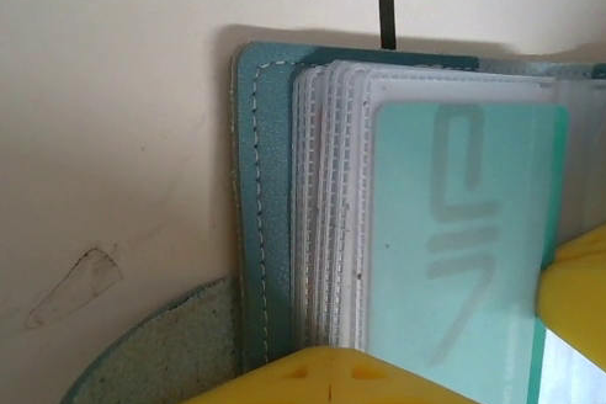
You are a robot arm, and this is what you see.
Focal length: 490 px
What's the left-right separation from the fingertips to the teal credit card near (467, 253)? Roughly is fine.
right by 0.03 m
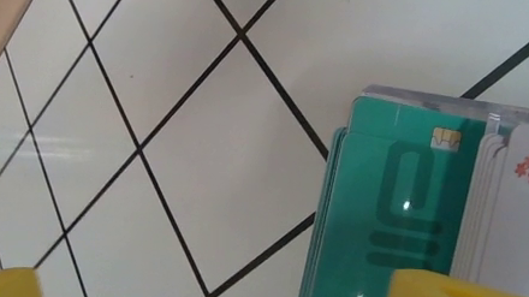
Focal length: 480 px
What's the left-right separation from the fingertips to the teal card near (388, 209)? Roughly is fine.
right by 0.05 m
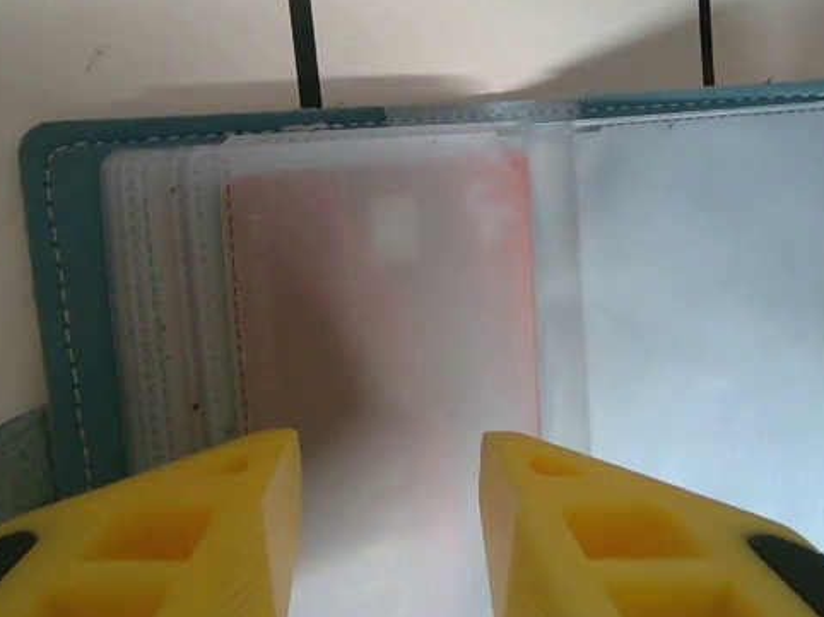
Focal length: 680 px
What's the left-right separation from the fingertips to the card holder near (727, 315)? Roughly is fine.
right by 0.06 m
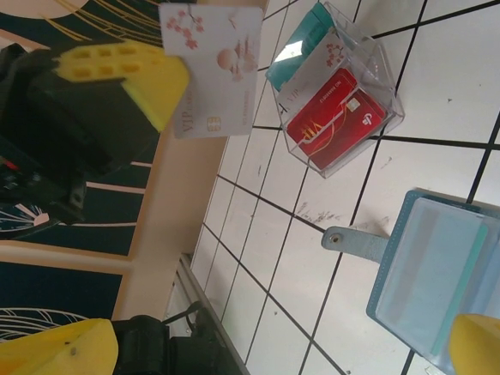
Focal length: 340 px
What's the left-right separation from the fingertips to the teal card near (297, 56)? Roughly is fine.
right by 0.02 m
